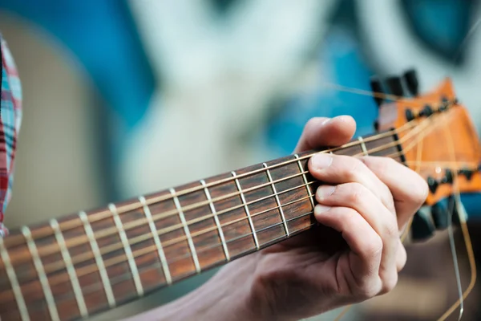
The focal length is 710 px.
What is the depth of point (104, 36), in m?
0.770
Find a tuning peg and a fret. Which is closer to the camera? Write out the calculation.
Tuning peg: pixel (422, 227), depth ≈ 57.0 cm
Fret: pixel (70, 268), depth ≈ 36.2 cm
Depths: 36.2 < 57.0
Closer to the camera: fret
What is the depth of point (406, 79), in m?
0.587
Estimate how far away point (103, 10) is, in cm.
76.8
